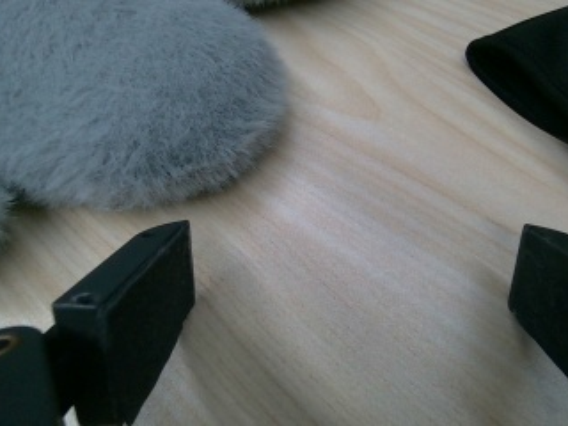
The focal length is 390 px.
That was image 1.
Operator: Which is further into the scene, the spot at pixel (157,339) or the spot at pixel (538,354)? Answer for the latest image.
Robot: the spot at pixel (538,354)
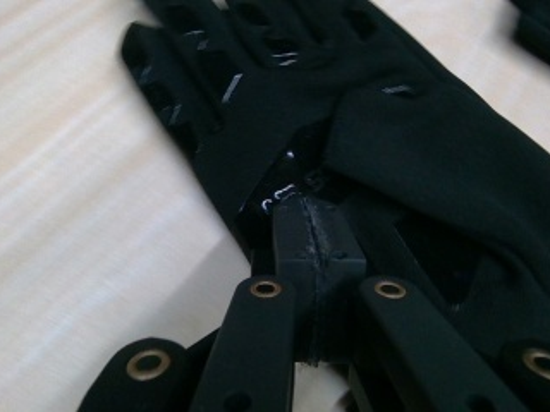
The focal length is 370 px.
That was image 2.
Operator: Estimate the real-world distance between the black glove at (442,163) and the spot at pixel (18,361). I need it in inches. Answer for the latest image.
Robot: 5.4 inches
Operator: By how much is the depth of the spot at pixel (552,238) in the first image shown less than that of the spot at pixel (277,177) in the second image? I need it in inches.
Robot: 1.3 inches
